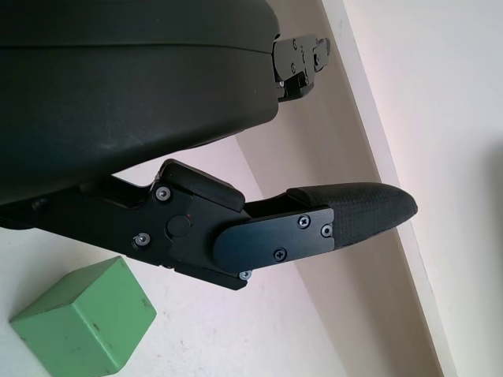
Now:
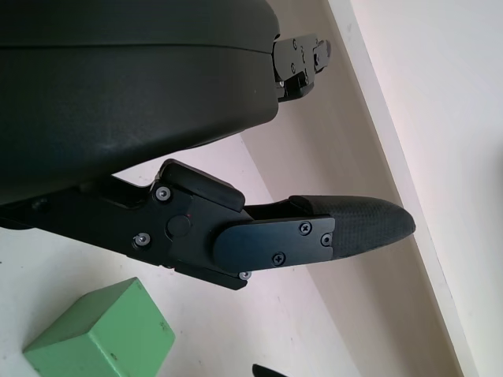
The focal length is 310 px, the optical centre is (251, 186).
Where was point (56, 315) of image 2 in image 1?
[42, 289]
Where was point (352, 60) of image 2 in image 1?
[343, 56]
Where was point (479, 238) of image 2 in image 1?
[460, 235]
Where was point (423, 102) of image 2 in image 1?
[411, 101]
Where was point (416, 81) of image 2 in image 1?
[404, 80]
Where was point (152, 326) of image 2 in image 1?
[134, 302]
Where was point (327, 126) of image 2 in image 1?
[317, 121]
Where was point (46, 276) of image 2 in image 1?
[33, 252]
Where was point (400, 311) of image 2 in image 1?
[383, 303]
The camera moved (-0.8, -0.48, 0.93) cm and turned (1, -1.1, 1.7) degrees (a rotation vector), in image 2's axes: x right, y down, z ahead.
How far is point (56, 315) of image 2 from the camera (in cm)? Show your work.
Match in image 1: (42, 289)
Lens distortion: small
Without the rotation = (42, 289) rotated by (-1, 1.1, -1.7) degrees = (52, 300)
Parallax in y = 300 − 315 = -15 px
Pixels from centre = 300 − 186 = 114 px
Depth = (focal length × move down − pixels from centre × move ahead) / parallax = (310 × (-0.48) − 114 × 0.93) / (-15) = (-148.8 − 106.02) / (-15) = -254.82 / (-15) = 17.0 cm
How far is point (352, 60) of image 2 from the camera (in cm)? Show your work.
Match in image 1: (343, 56)
Lens distortion: small
Without the rotation = (343, 56) rotated by (-1, 1.1, -1.7) degrees = (345, 59)
Parallax in x = 345 − 352 = -7 px, too small to triangulate
Depth ≈ 42.7 cm
